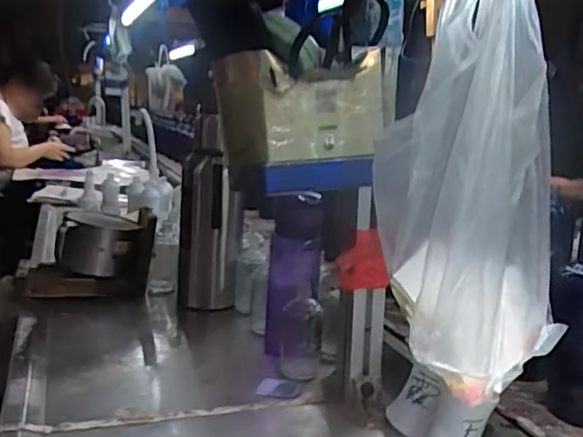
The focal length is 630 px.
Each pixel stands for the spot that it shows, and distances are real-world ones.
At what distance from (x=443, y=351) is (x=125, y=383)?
0.543 m

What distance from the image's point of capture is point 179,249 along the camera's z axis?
1099 millimetres

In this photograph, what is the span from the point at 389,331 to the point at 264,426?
0.255 meters

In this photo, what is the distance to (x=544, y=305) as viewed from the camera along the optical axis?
522mm

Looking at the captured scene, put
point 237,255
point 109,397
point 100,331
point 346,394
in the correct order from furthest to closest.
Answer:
point 237,255, point 100,331, point 109,397, point 346,394

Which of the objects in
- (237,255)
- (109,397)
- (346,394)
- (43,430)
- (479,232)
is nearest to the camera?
(479,232)

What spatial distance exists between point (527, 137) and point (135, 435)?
0.485 m

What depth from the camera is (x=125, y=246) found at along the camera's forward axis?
3.678ft

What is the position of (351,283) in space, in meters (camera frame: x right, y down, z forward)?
(0.069, 0.074, 0.718)

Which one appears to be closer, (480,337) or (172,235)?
(480,337)

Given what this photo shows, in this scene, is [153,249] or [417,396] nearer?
[417,396]

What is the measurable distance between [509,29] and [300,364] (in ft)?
1.779

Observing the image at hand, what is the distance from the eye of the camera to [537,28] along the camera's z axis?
46.5 centimetres

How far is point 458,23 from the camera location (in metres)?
0.452

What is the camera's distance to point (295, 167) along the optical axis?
2.039ft

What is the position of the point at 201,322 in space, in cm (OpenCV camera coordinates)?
(-15.0, 17.3, 104.6)

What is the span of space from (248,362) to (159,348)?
0.129 meters

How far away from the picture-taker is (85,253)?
41.89 inches

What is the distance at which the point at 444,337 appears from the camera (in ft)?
1.349

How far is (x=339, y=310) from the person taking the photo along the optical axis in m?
0.940

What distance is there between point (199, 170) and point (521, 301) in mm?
613

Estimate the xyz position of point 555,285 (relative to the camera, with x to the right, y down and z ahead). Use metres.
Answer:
(0.286, 0.073, 0.679)

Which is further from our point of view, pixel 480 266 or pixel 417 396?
pixel 417 396
